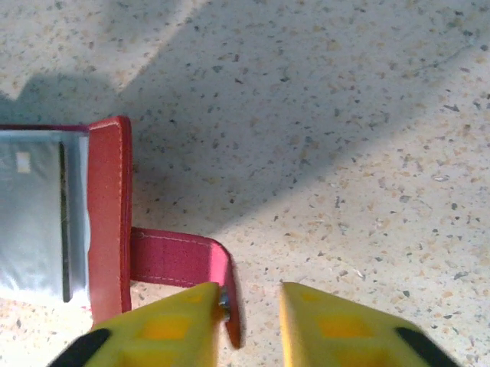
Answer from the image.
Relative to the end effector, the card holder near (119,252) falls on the left.
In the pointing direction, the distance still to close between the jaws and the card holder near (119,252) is 0.027 meters.
